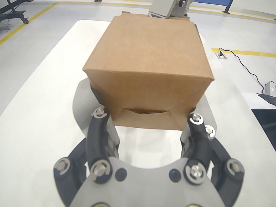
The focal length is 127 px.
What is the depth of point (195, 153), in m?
0.070
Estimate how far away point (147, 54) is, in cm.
8.6
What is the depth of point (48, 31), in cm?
169.2
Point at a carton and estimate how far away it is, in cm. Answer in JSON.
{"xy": [148, 50], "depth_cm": 8.9}
